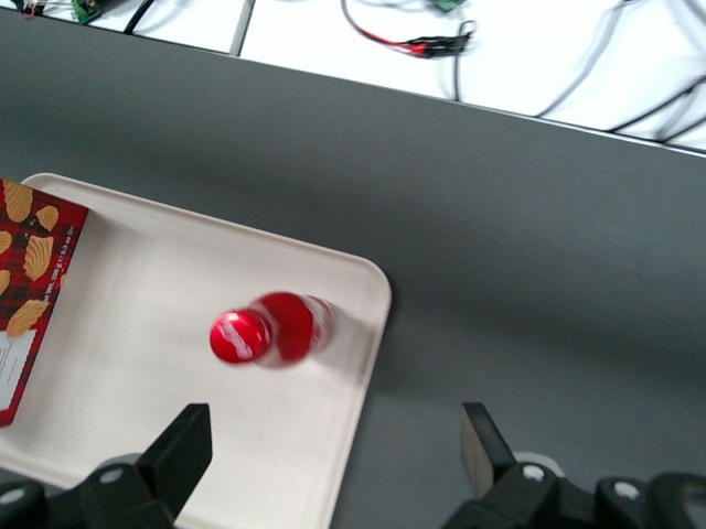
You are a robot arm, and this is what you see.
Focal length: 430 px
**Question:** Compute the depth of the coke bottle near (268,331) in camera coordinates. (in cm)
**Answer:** Around 20.8 centimeters.

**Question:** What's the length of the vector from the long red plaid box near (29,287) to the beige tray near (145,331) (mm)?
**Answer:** Around 102 millimeters.

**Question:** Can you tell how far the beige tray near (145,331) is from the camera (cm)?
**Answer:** Around 39.3 centimeters.

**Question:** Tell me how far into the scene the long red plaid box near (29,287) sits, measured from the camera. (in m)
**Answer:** Around 0.368 meters.

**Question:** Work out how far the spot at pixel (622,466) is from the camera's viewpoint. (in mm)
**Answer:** Around 357 millimeters.

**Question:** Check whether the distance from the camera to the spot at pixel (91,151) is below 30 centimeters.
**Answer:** No.

